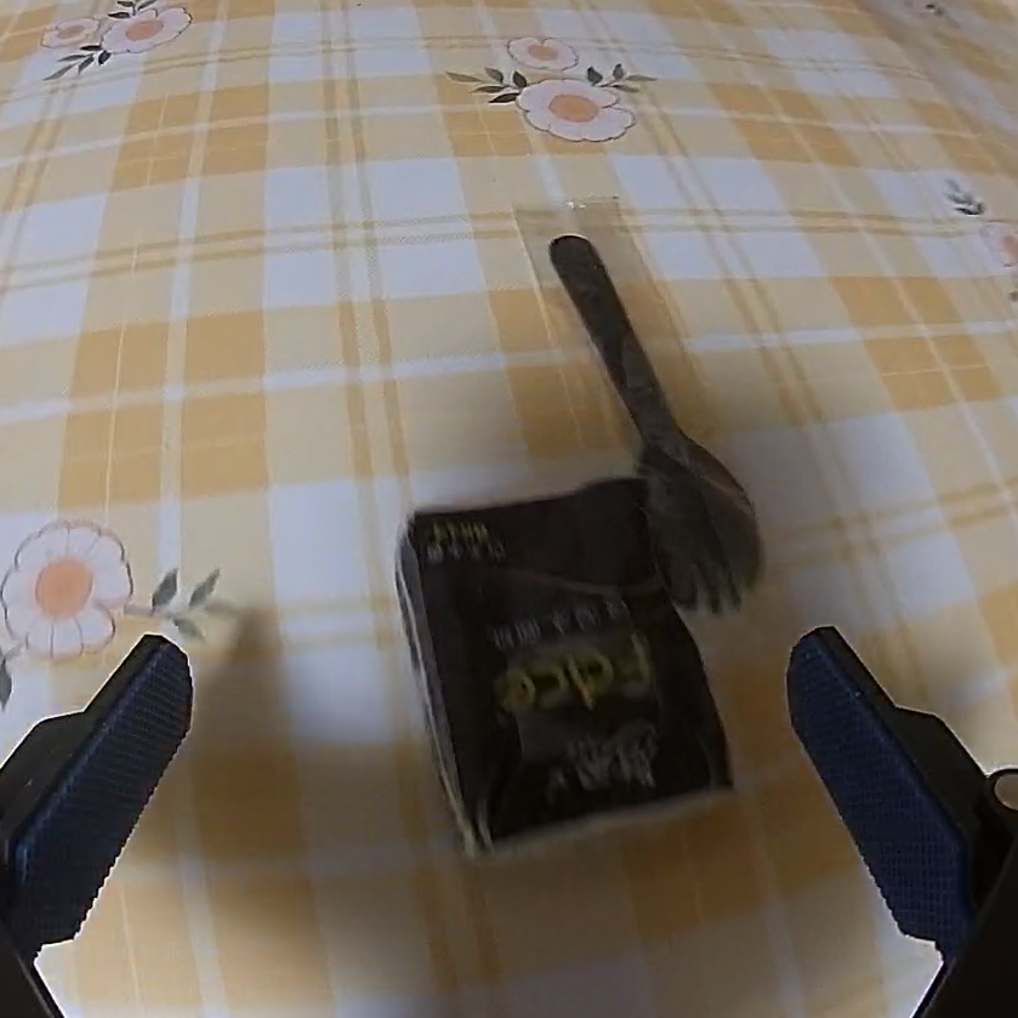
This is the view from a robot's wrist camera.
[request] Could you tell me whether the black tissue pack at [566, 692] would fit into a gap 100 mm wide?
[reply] Yes.
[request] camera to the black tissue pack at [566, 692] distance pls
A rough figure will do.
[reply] Around 0.12 m.
